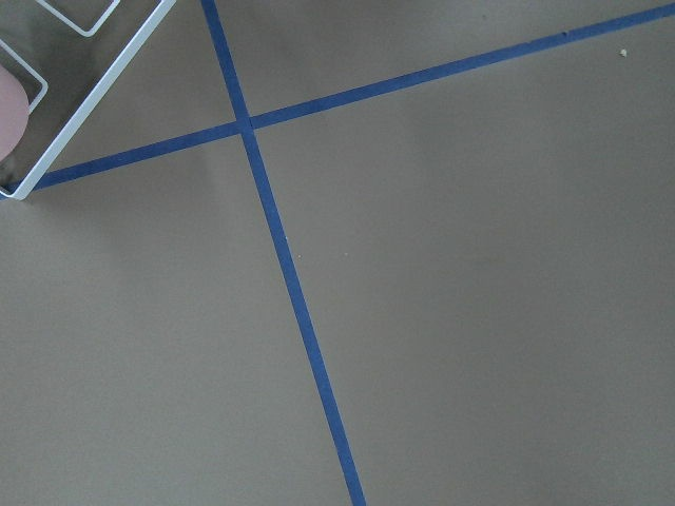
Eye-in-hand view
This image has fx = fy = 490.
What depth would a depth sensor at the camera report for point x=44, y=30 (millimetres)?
358mm

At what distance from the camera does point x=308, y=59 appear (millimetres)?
376mm

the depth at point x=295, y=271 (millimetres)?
372mm

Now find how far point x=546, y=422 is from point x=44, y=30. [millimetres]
483mm

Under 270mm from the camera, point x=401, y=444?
No

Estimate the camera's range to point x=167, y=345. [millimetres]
362mm

